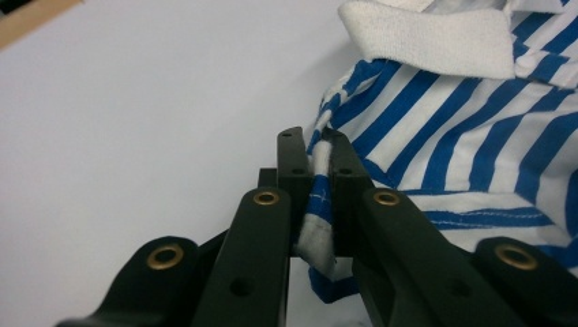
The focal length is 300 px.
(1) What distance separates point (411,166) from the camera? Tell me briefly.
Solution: Around 137 mm.
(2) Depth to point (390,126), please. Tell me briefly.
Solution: Roughly 140 mm from the viewpoint.
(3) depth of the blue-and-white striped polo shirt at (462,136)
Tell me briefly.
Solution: Somewhere near 140 mm.
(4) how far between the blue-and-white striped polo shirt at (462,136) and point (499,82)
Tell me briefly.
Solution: Somewhere around 44 mm.
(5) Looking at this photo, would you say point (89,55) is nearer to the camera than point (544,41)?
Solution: No.
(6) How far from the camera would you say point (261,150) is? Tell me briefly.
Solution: About 160 mm from the camera.
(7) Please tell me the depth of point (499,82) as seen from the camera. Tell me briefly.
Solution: It's 155 mm away.
